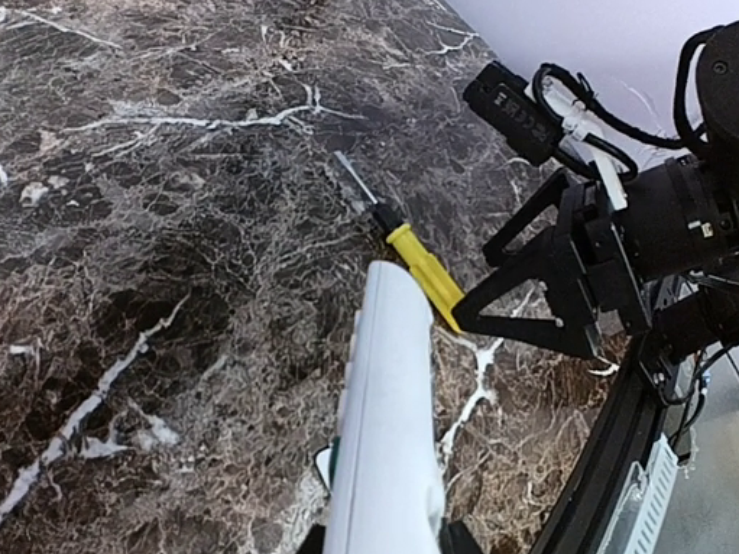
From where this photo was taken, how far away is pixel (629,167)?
0.229 m
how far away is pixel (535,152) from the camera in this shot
0.231 m
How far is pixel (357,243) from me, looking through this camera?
0.314 m
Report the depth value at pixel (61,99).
0.240 m
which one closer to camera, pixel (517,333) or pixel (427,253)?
pixel (517,333)
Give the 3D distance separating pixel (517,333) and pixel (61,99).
0.291 m
